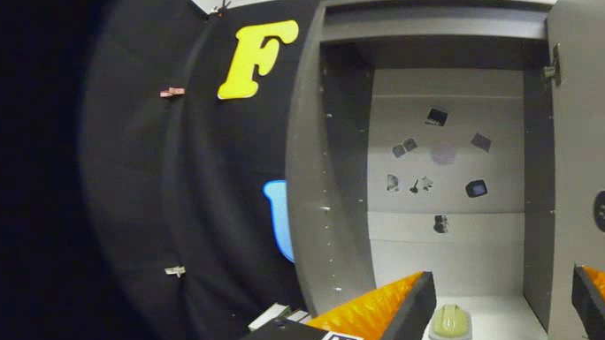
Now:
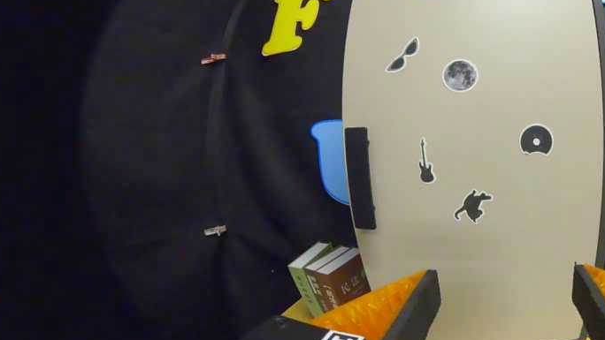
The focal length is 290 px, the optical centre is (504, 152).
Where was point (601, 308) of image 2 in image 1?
on the gripper
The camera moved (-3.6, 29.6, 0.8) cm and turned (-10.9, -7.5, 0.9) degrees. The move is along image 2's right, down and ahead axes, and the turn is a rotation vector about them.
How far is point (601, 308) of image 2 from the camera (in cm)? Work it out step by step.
Match in image 1: it moves with the camera, so can't triangulate
Depth ≈ 8.9 cm
